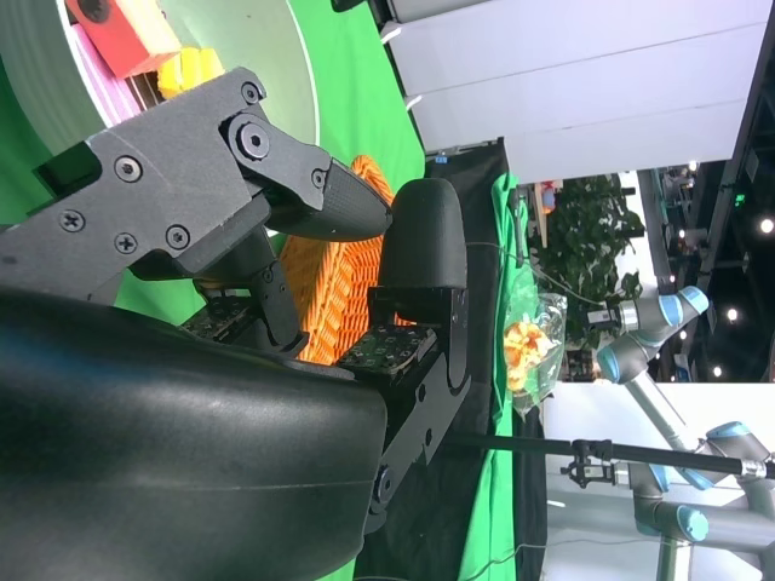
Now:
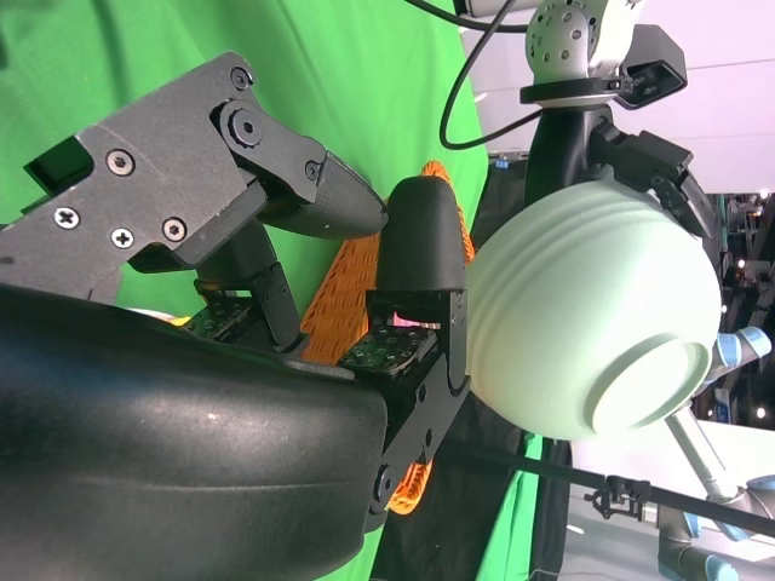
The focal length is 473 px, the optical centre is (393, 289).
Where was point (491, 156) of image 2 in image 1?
[428, 154]
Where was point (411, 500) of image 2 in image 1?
hidden
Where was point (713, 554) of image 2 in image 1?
[683, 505]
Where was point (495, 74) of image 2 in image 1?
[428, 75]
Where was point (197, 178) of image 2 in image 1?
moved
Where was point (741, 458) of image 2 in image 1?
[700, 411]
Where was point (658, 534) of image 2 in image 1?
[632, 495]
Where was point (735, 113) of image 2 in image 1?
[653, 92]
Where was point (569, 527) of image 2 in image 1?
[550, 502]
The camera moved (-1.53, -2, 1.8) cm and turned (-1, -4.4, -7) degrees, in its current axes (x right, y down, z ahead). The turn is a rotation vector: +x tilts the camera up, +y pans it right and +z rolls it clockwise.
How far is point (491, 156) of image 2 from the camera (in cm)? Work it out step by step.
Same point in image 1: (428, 154)
Lens distortion: small
With the camera's turn undone = (428, 154) rotated by (1, 4.4, 7) degrees = (482, 151)
Disparity in x = 482 - 491 = -9 px, too small to triangulate
Depth ≈ 134.2 cm
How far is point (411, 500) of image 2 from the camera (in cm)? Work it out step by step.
Same point in image 1: hidden, so can't triangulate
Depth ≈ 43.4 cm
